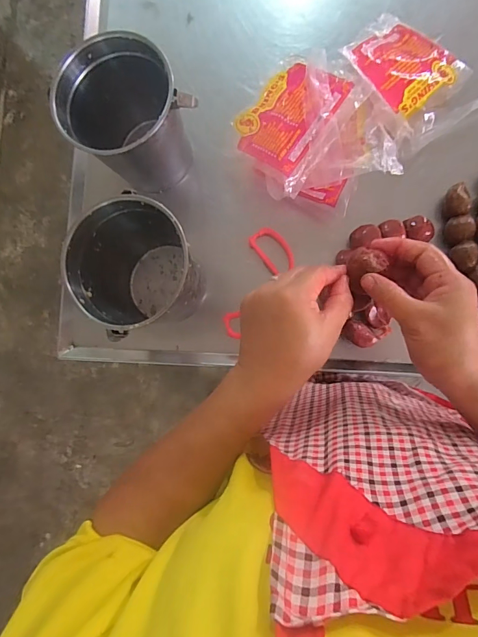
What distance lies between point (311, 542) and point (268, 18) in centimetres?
63.0

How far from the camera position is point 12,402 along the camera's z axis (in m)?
1.374

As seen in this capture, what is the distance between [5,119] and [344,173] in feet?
5.122

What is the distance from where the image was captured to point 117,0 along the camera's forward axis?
547mm

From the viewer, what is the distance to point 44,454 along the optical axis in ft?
4.228

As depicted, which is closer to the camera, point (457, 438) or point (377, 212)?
point (457, 438)

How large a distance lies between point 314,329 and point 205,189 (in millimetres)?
323

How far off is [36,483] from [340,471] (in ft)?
4.742

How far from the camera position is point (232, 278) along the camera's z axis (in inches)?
19.70

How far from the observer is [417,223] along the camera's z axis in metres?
0.445

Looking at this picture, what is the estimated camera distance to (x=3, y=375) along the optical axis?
1.362 m

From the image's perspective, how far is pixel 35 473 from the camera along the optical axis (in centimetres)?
129.2

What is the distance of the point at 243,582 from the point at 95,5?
29.00 inches

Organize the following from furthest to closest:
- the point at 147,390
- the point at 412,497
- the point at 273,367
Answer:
the point at 147,390 → the point at 273,367 → the point at 412,497

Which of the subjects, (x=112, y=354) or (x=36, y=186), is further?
(x=36, y=186)

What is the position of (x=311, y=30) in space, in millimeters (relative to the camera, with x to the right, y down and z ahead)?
(100, -397, 511)

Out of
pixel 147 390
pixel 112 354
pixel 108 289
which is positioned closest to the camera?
pixel 108 289

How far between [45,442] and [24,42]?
155.2cm

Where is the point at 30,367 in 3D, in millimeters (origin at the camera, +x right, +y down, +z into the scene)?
(-788, 186, 1403)

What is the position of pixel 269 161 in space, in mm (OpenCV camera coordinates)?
(36, -185, 436)

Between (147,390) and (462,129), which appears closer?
(462,129)

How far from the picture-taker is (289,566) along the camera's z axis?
0.594ft

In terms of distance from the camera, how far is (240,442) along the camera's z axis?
293mm
